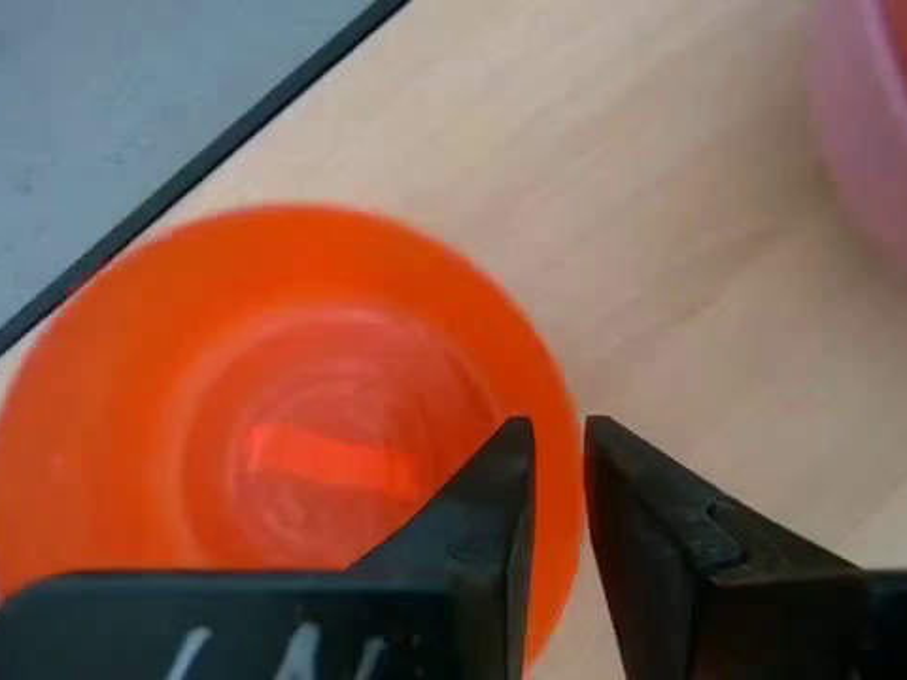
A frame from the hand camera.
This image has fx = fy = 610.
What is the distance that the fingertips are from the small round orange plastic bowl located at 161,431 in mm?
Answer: 102mm
